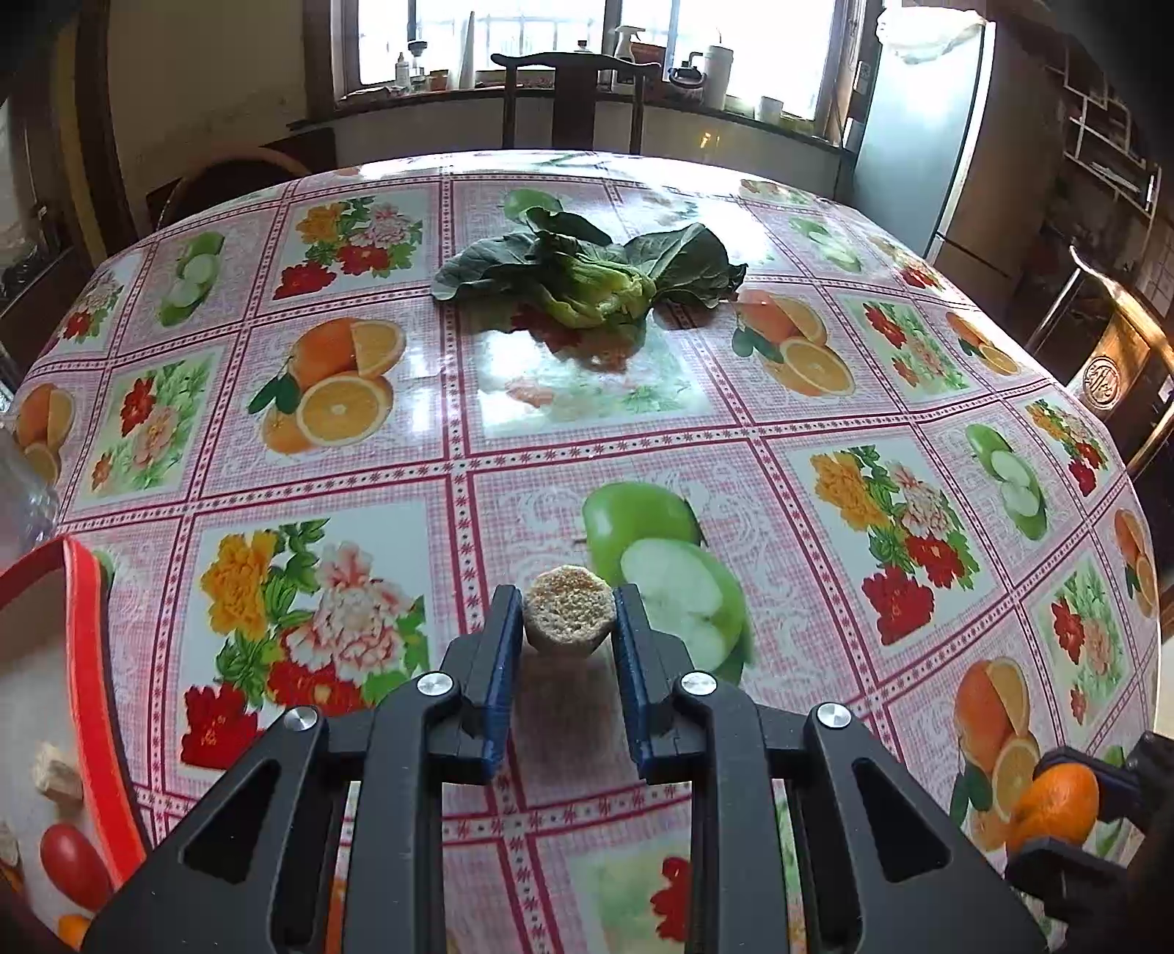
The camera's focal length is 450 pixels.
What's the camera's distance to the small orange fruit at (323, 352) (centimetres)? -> Depth: 19.8 cm.
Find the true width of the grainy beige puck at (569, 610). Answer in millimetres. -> About 22 mm, judging by the image.
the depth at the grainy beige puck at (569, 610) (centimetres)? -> Maybe 10.4 cm.
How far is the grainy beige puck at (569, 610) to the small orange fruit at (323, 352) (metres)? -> That's roughly 0.182 m.
